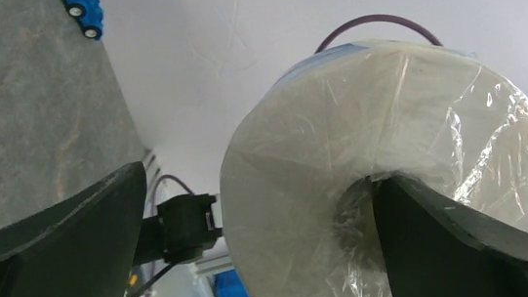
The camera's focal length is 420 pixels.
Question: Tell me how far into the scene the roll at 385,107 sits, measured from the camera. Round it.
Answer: Close to 13 cm.

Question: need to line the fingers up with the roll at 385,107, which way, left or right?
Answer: Right, as far as I can tell.

